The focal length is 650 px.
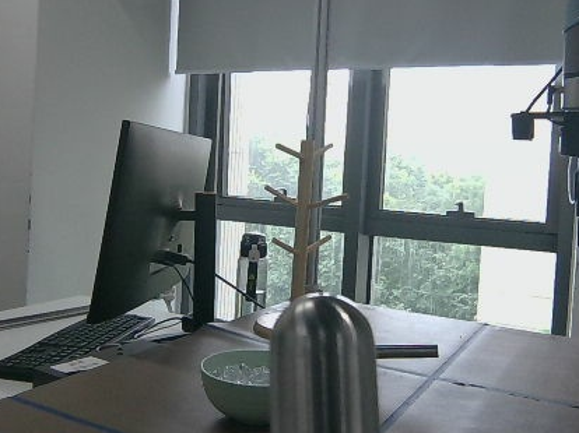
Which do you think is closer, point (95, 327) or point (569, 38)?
point (569, 38)

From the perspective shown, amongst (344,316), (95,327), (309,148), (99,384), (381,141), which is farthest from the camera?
(381,141)

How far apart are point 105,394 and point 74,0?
206.0cm

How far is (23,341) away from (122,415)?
712 millimetres

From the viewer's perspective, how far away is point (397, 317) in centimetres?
131.4

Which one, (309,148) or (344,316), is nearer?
(344,316)

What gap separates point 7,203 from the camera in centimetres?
237.5

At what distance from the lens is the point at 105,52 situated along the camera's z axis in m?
2.652

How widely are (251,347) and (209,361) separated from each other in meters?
0.268

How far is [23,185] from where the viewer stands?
234.3 cm

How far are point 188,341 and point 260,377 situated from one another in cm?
31.3

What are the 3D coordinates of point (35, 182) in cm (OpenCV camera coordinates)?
(-91.9, -12.4, 234.4)

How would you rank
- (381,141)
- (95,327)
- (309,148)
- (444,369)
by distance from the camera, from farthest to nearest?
1. (381,141)
2. (95,327)
3. (309,148)
4. (444,369)

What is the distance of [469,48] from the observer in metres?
2.568

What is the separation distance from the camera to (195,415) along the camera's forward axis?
75.6 centimetres

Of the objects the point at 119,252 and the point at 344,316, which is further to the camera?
the point at 119,252

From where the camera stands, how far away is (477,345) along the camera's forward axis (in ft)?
3.733

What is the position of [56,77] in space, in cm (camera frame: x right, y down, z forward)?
(-87.0, -52.0, 240.3)

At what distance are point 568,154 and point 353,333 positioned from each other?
79.7 centimetres

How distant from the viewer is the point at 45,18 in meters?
2.333

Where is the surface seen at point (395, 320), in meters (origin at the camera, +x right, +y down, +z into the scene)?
(0.209, 0.206, 1.299)

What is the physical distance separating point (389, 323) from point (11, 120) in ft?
5.612

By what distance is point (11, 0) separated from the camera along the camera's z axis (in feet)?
7.624
